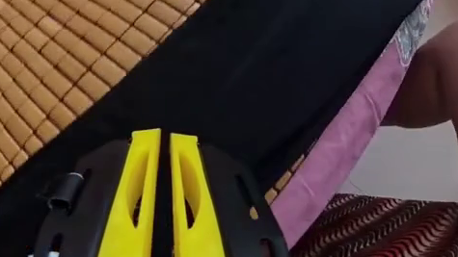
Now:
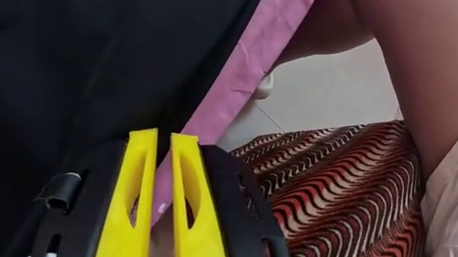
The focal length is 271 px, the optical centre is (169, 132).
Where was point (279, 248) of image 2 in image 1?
on the gripper
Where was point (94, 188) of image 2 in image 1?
on the gripper
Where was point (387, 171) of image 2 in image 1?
[436, 255]
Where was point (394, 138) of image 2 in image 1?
[448, 221]
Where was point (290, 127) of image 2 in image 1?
[368, 178]
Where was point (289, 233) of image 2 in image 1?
out of view
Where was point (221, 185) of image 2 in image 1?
on the gripper
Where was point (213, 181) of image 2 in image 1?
on the gripper
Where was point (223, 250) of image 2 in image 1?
on the gripper
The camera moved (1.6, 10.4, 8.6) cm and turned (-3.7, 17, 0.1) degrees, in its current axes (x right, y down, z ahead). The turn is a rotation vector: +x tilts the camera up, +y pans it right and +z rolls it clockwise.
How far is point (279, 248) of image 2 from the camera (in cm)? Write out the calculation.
Match in image 1: it moves with the camera, so can't triangulate
Depth: about 7.2 cm
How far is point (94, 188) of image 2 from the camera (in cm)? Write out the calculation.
Match in image 1: it moves with the camera, so can't triangulate
Depth: about 8.8 cm
